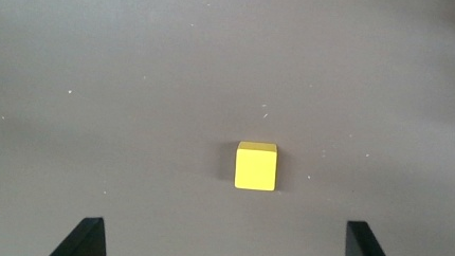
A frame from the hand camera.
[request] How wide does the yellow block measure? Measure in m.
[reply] 0.049m.
